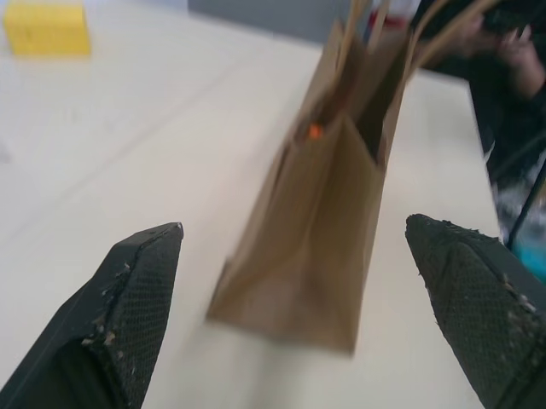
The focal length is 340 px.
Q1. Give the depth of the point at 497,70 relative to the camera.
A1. roughly 91.6 centimeters

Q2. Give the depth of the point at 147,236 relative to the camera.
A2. roughly 8.4 centimeters

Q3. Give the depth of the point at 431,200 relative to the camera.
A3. roughly 35.5 centimeters

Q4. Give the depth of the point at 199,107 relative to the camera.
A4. roughly 43.0 centimeters

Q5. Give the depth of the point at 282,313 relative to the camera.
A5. roughly 23.0 centimeters

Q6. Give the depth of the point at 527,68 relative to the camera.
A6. roughly 91.0 centimeters

